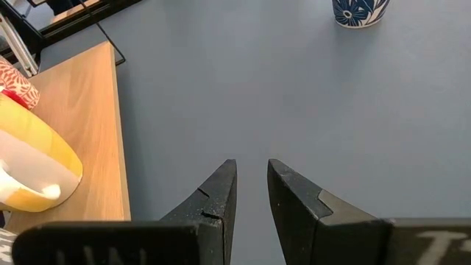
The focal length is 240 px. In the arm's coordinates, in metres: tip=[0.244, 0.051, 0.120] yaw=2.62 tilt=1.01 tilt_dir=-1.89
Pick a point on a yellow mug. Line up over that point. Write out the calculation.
Yellow mug: at (41, 168)
Going straight down, the gripper lands at: (293, 237)
Gap right in the picture ≈ -0.204 m
Gap up in the picture ≈ 0.049 m
Picture right, in the arm's axes = (cos(yaw), sin(yaw)) = (cos(2.62), sin(2.62)) = (-0.867, 0.498)
Picture up, in the arm's axes = (-sin(yaw), cos(yaw)) = (-0.498, -0.867)
Move = gap right × picture right + gap up × picture up = -0.204 × (-0.867, 0.498) + 0.049 × (-0.498, -0.867) = (0.152, -0.144) m
Goal = tip + move = (0.244, 0.051) + (0.152, -0.144) = (0.396, -0.093) m
Distance to move = √(0.152² + (-0.144)²) = 0.209 m
Lined up to begin with (within 0.02 m)? 0.209 ≥ 0.02, so no
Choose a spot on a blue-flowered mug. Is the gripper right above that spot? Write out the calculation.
Blue-flowered mug: at (358, 14)
Going straight down, the gripper lands at: (293, 237)
Gap right in the picture ≈ 0.129 m
Gap up in the picture ≈ 0.270 m
Picture right, in the arm's axes = (cos(yaw), sin(yaw)) = (cos(2.62), sin(2.62)) = (-0.867, 0.498)
Picture up, in the arm's axes = (-sin(yaw), cos(yaw)) = (-0.498, -0.867)
Move = gap right × picture right + gap up × picture up = 0.129 × (-0.867, 0.498) + 0.270 × (-0.498, -0.867) = (-0.246, -0.170) m
Goal = tip + move = (0.244, 0.051) + (-0.246, -0.170) = (-0.002, -0.119) m
Distance to move = √((-0.246)² + (-0.170)²) = 0.299 m
Lined up (within 0.02 m)? 0.299 ≥ 0.02, so no
